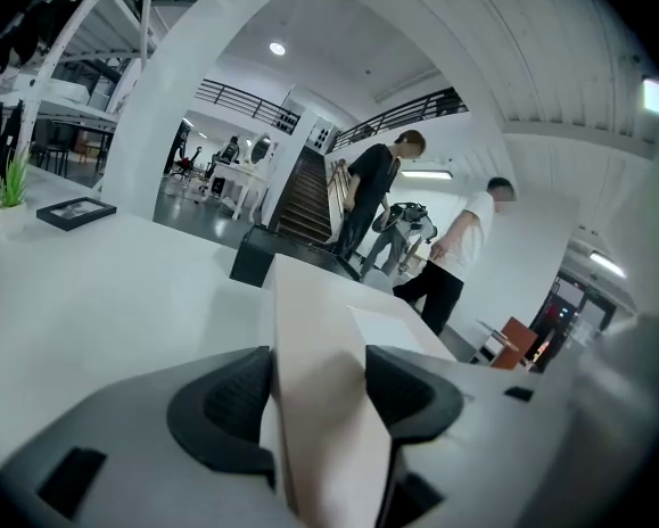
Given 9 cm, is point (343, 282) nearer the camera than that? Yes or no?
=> No.
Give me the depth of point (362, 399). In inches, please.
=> About 3.2 in.
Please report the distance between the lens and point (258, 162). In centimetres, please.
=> About 259.9 cm.
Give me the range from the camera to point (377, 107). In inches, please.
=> About 201.4 in.
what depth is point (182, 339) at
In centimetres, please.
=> About 14.0 cm.
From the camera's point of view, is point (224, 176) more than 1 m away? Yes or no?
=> Yes.
